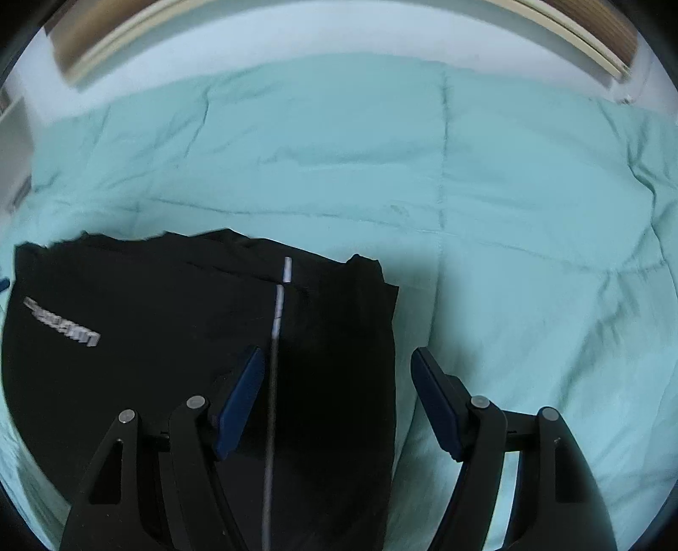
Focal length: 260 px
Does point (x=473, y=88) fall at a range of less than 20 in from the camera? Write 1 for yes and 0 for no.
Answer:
1
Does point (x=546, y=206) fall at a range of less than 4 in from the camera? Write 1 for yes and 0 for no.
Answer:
0
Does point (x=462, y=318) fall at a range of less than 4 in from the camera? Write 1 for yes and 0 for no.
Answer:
0
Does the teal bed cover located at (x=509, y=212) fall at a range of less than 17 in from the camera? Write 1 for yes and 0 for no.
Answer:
1
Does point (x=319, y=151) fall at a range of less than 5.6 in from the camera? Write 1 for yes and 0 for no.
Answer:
0
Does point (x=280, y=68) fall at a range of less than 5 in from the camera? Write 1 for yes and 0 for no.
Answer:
0
